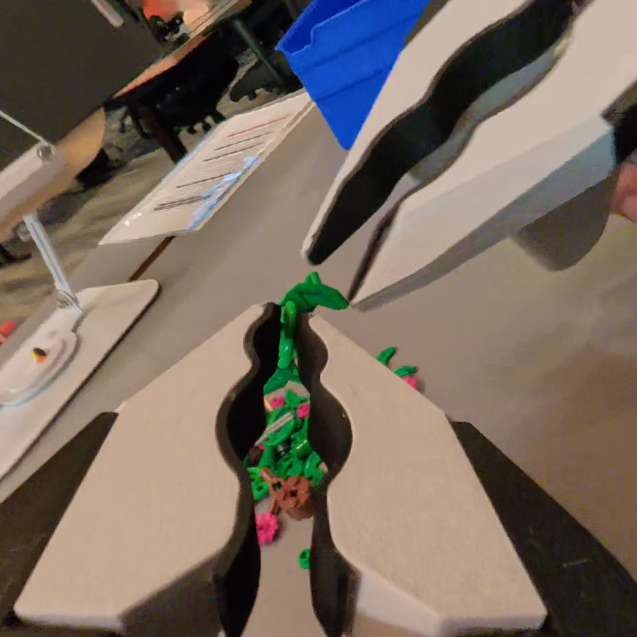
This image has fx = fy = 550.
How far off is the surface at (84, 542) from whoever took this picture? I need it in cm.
6.9 centimetres
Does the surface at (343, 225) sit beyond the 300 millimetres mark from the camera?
no
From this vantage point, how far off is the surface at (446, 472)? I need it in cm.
8.4 centimetres
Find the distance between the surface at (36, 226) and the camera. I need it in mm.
421 millimetres
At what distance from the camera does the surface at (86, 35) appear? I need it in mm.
423 millimetres
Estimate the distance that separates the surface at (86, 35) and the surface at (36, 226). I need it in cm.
14.7 centimetres
